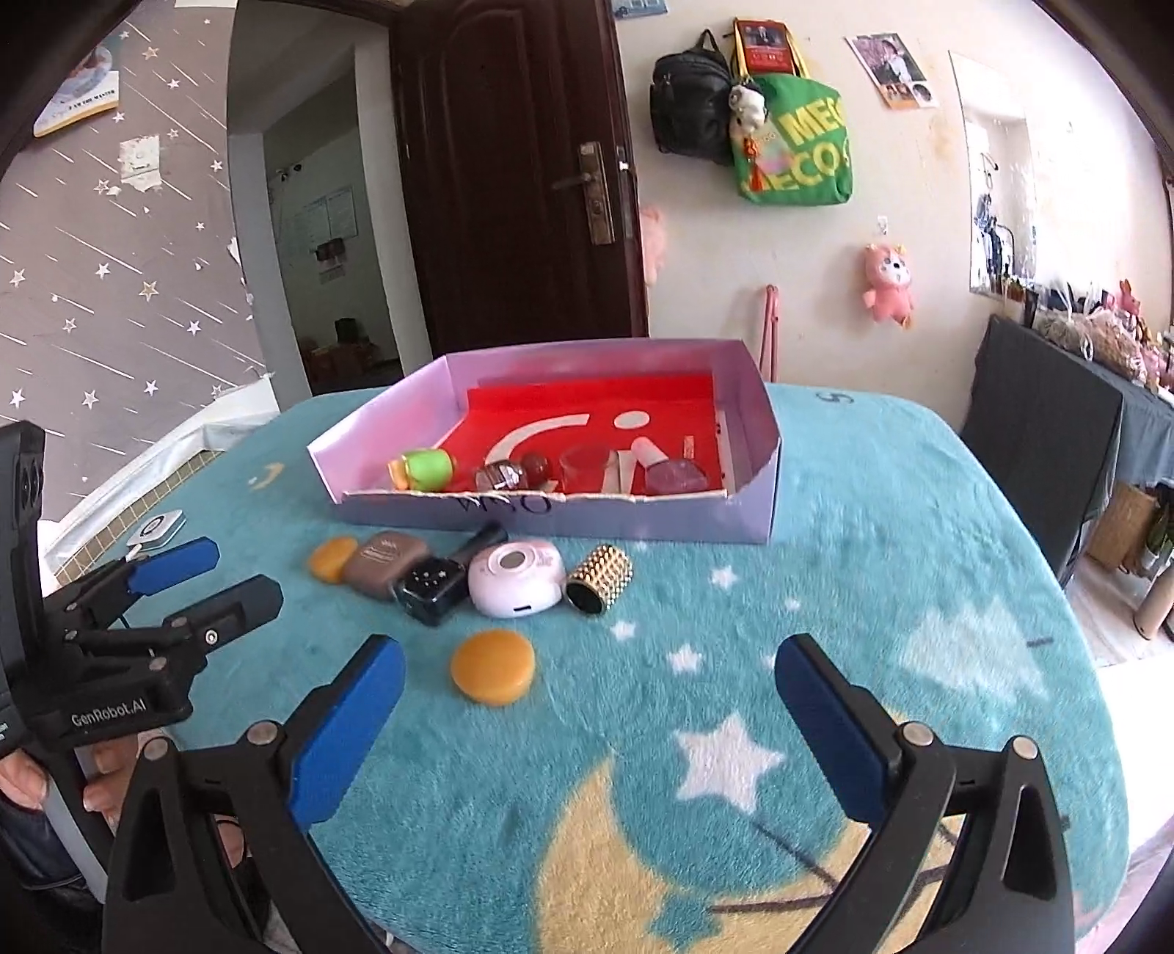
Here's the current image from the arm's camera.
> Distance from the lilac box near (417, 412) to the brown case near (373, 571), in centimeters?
around 21.9 cm
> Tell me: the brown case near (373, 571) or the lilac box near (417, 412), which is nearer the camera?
the brown case
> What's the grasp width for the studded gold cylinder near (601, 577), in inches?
around 0.9 in
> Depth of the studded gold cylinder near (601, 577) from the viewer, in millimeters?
around 211 mm
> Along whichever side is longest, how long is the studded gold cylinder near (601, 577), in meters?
around 0.036 m
